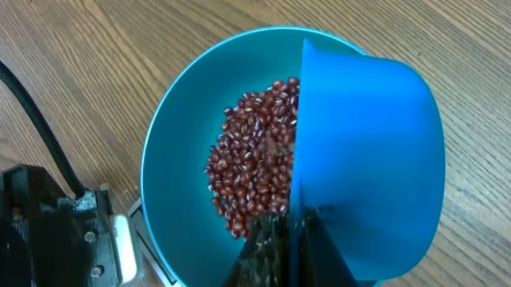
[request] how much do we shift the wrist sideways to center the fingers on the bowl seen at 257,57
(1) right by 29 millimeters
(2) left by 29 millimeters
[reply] 2
